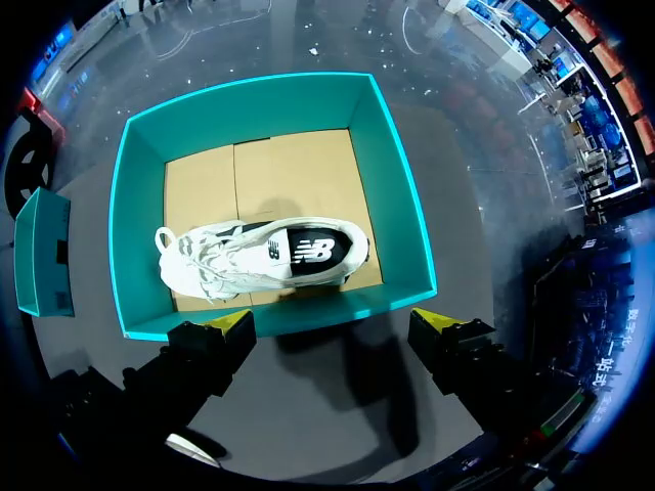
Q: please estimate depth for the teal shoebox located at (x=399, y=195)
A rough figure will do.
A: Seen from the camera, the teal shoebox located at (x=399, y=195) lies at a depth of 25 cm.
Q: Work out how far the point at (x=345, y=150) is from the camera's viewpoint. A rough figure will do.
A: The z-distance from the camera to the point at (x=345, y=150) is 36 cm.
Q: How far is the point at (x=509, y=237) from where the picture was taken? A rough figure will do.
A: In camera coordinates, the point at (x=509, y=237) has a depth of 137 cm.
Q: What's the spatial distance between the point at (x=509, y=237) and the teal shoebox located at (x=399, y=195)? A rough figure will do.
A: The distance from the point at (x=509, y=237) to the teal shoebox located at (x=399, y=195) is 180 cm.
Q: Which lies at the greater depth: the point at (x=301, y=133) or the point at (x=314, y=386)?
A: Comparing how far the point at (x=301, y=133) and the point at (x=314, y=386) are from the camera, the farther is the point at (x=301, y=133).
